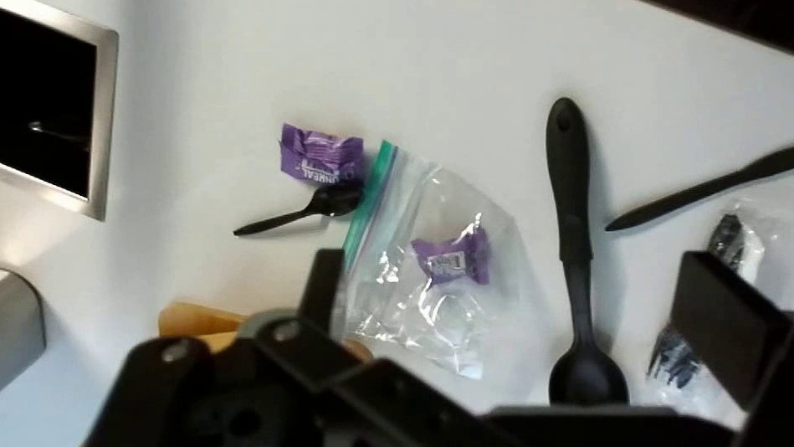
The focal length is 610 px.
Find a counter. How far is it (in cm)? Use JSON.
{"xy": [254, 13], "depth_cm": 47.1}
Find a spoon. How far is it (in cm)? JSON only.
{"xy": [576, 244], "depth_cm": 44.8}
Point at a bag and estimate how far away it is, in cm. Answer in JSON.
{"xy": [436, 315], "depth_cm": 50.3}
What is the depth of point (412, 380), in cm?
9.4
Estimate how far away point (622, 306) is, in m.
0.493
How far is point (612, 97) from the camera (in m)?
0.430
